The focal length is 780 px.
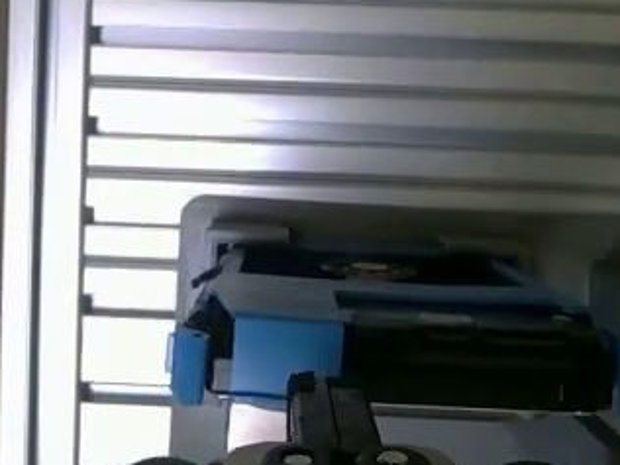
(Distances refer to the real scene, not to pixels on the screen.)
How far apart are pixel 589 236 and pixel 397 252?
0.091 m

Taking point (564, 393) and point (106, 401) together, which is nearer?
point (564, 393)

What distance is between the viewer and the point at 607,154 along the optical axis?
0.344m

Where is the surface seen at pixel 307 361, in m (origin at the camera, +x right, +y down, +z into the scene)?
(-0.001, 0.031, 0.189)

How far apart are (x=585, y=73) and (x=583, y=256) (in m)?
0.079

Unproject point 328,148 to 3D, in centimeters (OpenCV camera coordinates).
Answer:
(0.8, -3.7, 34.0)

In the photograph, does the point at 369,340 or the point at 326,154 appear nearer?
the point at 369,340

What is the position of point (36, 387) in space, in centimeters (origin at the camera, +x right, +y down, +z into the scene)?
(-12.4, 7.0, 35.0)

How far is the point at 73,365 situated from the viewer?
34.5 cm

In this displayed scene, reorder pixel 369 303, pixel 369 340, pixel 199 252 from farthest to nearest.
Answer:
pixel 199 252, pixel 369 303, pixel 369 340

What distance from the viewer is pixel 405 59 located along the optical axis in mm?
337

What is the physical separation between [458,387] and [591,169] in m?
0.187

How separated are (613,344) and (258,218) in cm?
17.6

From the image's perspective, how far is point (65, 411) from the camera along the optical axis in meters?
0.347

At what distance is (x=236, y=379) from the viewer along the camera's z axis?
0.189 m

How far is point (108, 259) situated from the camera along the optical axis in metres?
0.343

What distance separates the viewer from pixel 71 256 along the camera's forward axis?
341 millimetres

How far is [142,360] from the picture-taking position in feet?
1.137

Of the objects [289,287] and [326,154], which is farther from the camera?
[326,154]

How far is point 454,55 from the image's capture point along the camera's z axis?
0.337 meters

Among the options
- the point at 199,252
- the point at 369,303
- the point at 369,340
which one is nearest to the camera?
the point at 369,340

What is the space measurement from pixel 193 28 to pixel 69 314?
0.453 feet

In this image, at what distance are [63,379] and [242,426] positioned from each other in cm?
8.5
